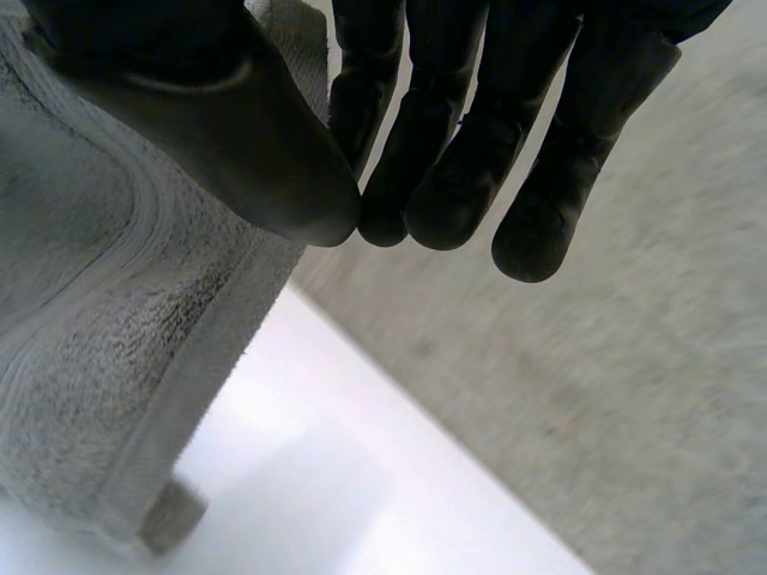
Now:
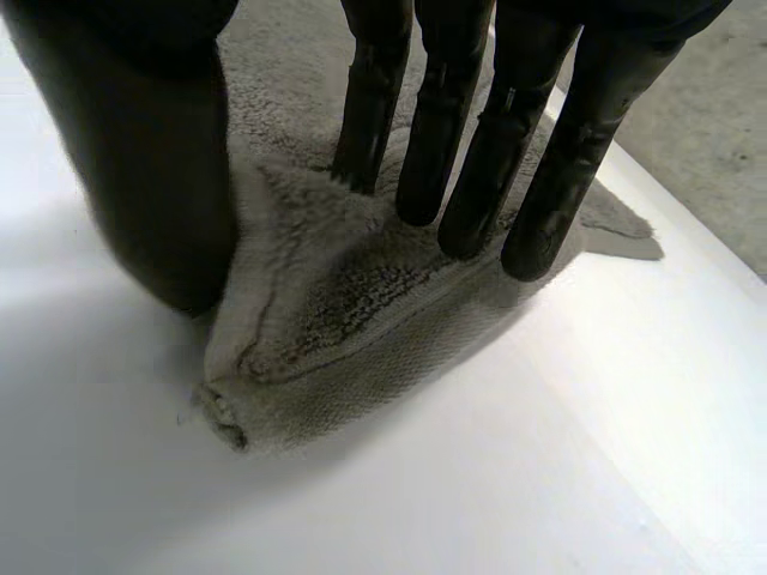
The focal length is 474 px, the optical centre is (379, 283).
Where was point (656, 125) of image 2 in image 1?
[366, 318]
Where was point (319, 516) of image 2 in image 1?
out of view
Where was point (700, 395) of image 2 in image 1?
out of view
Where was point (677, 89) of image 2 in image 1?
[375, 291]
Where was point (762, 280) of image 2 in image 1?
[456, 444]
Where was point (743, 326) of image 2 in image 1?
[370, 545]
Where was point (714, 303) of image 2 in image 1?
[345, 531]
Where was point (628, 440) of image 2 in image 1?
out of view
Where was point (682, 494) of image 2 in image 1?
out of view
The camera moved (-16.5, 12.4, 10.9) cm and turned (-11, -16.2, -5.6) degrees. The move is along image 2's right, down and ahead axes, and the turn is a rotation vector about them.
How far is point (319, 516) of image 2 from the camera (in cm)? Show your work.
Match in image 1: out of view, so can't triangulate
Estimated depth ≈ 10.6 cm
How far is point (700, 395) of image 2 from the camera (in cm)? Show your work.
Match in image 1: out of view, so can't triangulate
Estimated depth ≈ 21.7 cm
